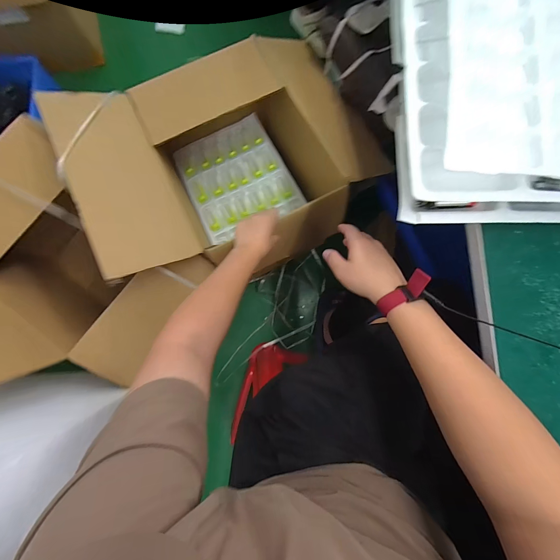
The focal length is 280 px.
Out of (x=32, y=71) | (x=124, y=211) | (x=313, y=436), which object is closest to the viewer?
(x=313, y=436)

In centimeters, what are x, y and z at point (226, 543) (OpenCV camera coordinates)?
(-3.5, 17.6, 18.4)

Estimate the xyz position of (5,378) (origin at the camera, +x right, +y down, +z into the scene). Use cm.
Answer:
(-53.4, 19.2, 53.6)

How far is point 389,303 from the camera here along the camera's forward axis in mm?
342

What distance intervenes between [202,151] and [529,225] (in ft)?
3.010

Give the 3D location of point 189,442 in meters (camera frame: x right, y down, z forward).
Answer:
(-0.077, 0.139, 0.235)

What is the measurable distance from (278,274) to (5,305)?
776 millimetres

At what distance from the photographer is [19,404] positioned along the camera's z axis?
0.574 m

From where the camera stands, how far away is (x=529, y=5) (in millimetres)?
283

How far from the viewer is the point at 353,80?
2.485 feet

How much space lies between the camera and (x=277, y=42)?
0.742m

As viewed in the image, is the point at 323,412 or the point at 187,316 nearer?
the point at 187,316

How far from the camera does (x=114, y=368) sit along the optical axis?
64.5cm

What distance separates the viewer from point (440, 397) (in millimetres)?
294

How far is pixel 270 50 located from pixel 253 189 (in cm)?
36.5

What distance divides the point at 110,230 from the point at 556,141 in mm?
688

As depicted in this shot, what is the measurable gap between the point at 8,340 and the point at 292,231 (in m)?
0.633

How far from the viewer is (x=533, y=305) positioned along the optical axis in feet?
1.073

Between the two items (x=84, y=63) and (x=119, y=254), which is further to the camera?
(x=84, y=63)

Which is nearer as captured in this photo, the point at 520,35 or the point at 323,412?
the point at 520,35

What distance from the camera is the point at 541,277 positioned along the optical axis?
331 millimetres

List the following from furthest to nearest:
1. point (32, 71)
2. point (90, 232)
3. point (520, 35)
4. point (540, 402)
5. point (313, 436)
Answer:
point (32, 71) → point (90, 232) → point (313, 436) → point (540, 402) → point (520, 35)

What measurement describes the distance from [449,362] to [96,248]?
607 millimetres
